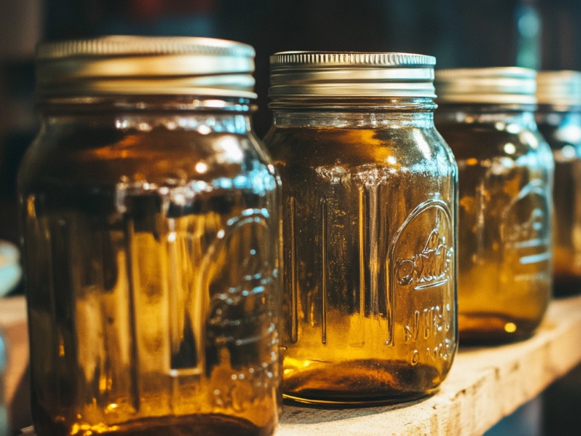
Estimate the camera's range to the mason jar lid near (145, 67). Answer in millimeters.
Answer:
409
What's your best estimate of how long the mason jar lid near (145, 67) is? Answer in millimeters.
Answer:
71
